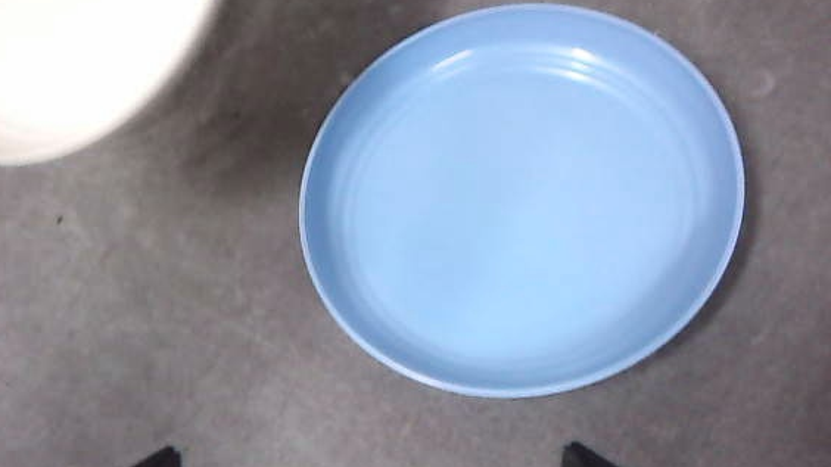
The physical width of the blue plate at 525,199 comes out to 19.8 centimetres.
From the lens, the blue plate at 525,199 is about 32.4 centimetres away.
